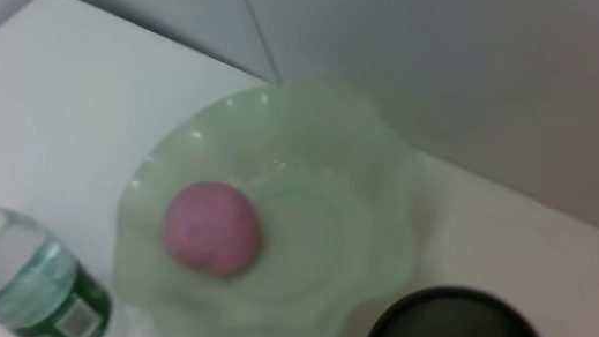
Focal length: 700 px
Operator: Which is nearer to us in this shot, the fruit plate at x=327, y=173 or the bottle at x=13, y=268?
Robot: The bottle, by the look of it.
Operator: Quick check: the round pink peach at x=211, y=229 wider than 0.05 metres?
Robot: Yes
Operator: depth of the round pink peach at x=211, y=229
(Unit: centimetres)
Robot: The camera is 46.7 centimetres from the round pink peach at x=211, y=229.
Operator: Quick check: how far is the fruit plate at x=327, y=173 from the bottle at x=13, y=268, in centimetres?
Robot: Looks like 23.3 centimetres.
